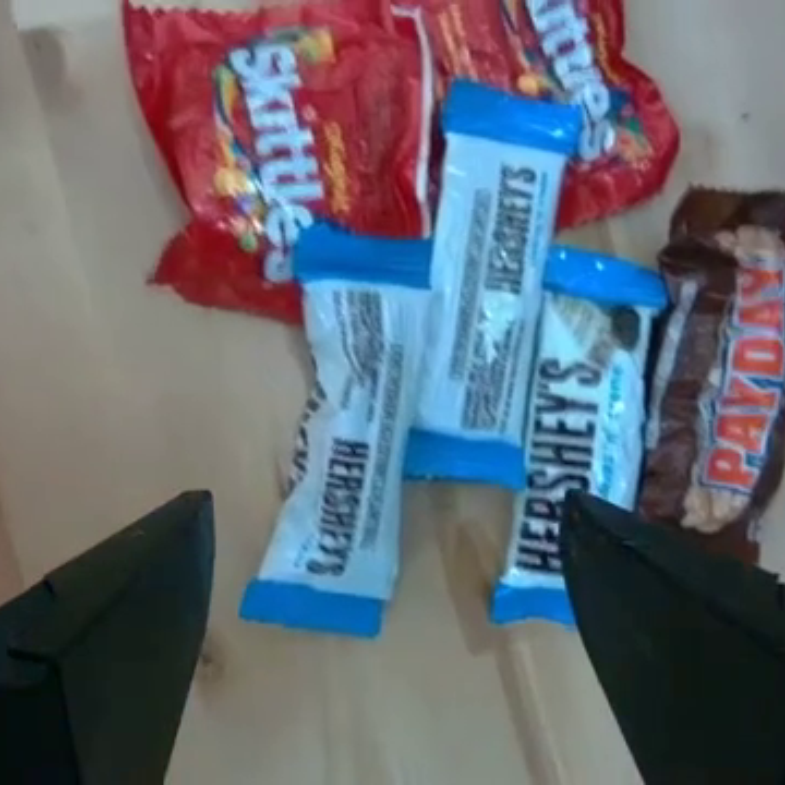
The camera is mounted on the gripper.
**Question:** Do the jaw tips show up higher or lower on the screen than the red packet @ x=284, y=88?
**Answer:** lower

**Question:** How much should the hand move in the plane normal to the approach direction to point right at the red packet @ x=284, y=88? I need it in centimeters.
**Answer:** left 2.0 cm, up 6.7 cm

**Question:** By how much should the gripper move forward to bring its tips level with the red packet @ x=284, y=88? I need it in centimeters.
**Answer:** about 7.7 cm

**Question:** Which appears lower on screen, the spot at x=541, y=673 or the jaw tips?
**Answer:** the spot at x=541, y=673

